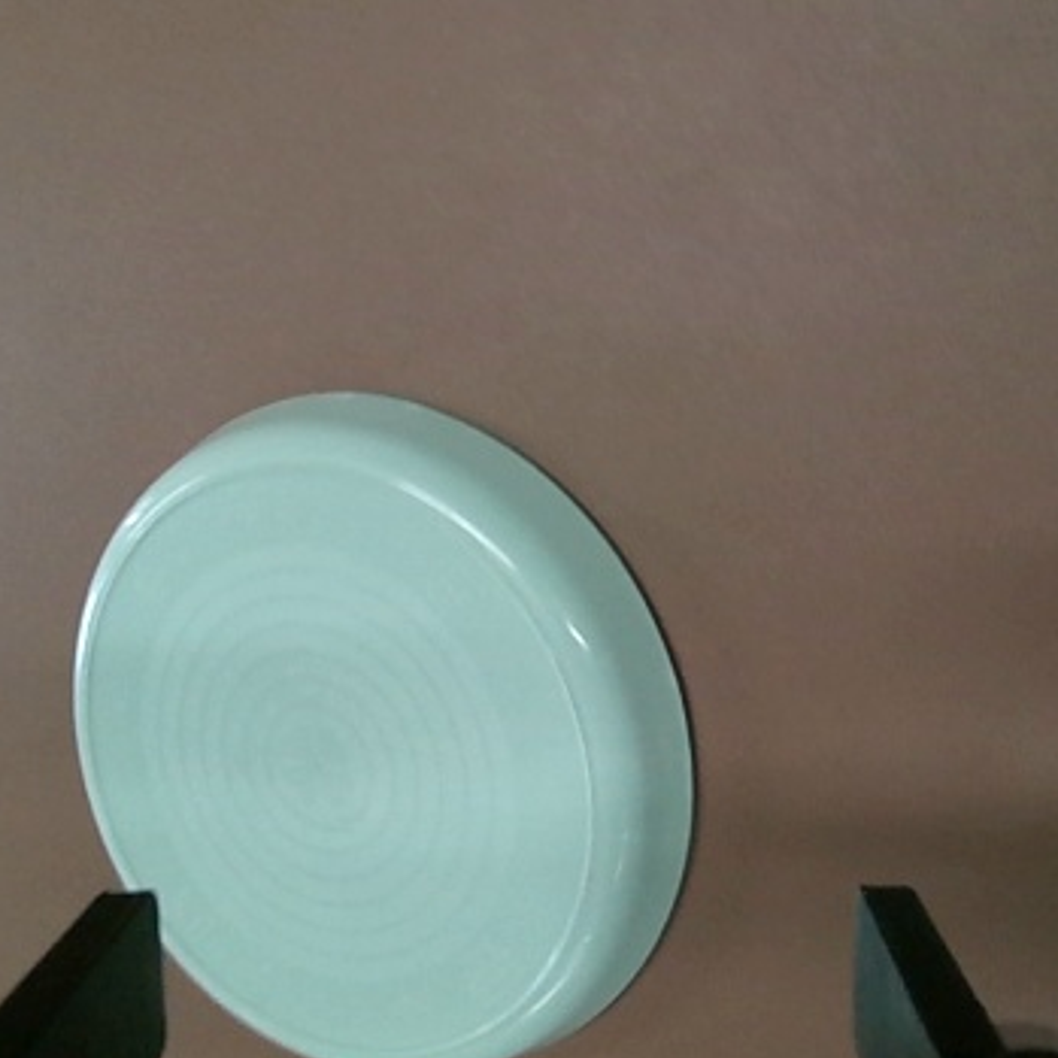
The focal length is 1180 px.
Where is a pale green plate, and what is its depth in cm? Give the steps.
Position in the image: (380, 723)
Opposite edges: (228, 429), (537, 1047)
Size in the image = √((537 - 228)² + (1047 - 429)²) = 691 px
Physical size ≈ 16.6 cm
Depth = focal length · physical size / size in the image = 1180 · 16.6 / 691 = 28.3 cm
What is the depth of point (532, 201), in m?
0.270
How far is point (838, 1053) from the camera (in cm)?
26.6
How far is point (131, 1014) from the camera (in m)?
0.141
